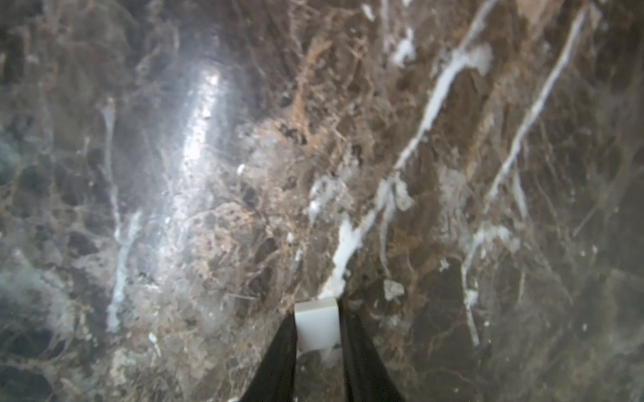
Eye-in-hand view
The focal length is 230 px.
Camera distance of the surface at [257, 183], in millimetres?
88 millimetres.
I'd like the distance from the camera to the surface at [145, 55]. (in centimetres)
7.8 centimetres.
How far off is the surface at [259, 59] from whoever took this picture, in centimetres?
8.2 centimetres.
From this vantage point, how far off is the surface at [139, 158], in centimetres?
8.2 centimetres.
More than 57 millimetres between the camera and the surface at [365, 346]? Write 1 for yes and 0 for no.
1
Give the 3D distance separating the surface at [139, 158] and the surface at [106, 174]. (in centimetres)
1.3 centimetres.
